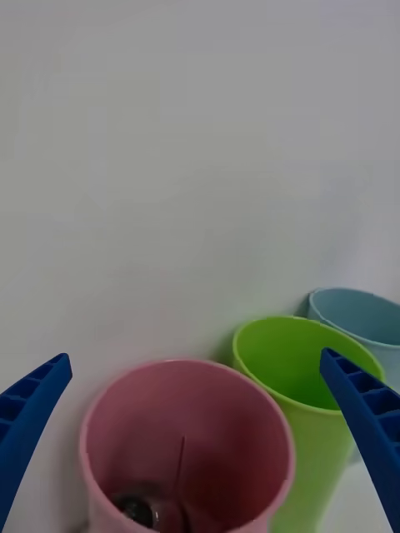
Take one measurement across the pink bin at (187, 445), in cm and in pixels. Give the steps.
Actual span ~ 15.9 cm
Edges: (78, 446), (293, 446)
Span in pixels = 293 - 78 = 215 px
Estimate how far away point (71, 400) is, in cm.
29.6
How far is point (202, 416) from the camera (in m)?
0.34
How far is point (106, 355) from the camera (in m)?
0.30
